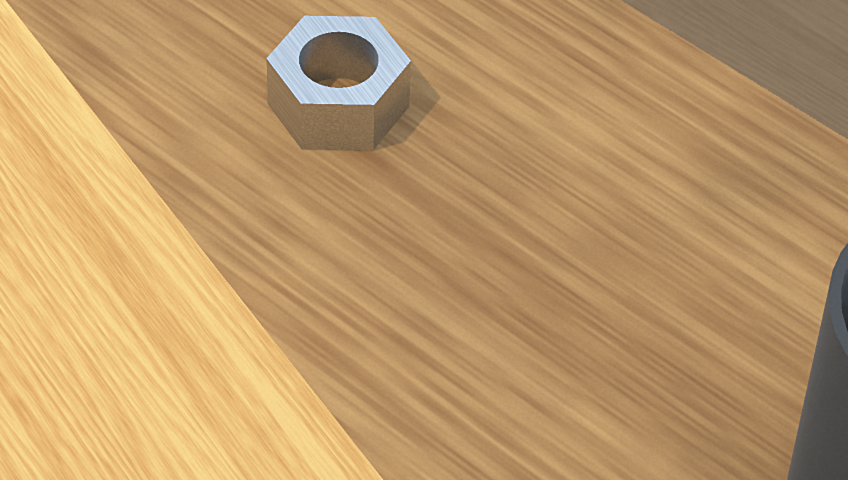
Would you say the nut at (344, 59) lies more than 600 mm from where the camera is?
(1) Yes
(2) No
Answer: 1
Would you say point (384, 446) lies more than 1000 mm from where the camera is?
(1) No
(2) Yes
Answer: 1
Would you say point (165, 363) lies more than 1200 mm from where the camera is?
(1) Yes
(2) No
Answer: 2
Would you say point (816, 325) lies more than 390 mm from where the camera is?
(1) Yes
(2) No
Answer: 1
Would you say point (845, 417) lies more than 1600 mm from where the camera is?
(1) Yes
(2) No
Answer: 2
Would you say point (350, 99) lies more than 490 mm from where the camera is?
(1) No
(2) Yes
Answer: 2
